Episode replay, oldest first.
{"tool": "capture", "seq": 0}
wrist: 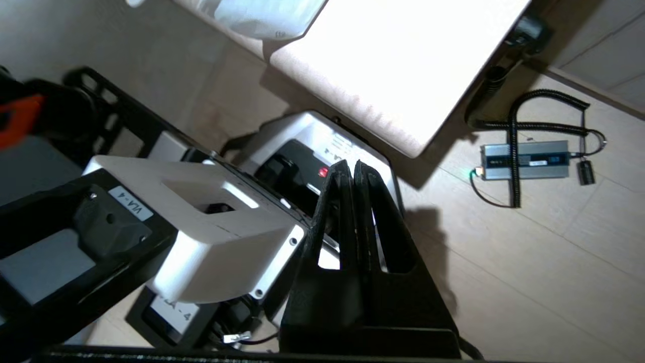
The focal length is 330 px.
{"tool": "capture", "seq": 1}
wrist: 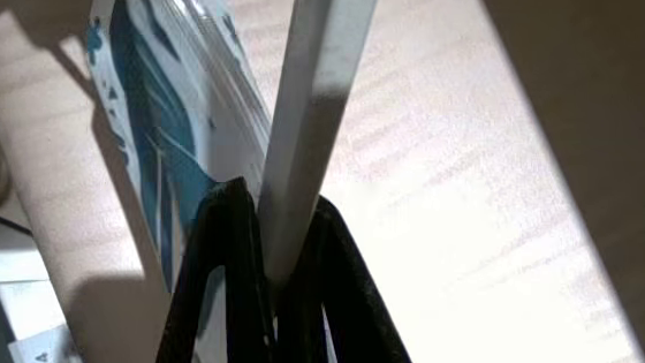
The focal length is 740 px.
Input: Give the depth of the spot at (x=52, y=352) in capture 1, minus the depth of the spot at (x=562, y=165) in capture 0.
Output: -243 millimeters
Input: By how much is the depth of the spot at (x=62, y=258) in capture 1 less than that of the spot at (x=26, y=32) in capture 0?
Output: 1151 millimeters
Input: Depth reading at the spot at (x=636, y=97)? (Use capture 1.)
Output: 334 millimeters
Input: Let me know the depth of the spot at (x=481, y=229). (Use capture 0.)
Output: 1015 millimeters
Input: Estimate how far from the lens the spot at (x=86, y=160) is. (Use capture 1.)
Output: 281 millimeters
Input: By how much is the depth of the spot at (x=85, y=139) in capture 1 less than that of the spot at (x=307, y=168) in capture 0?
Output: 524 millimeters
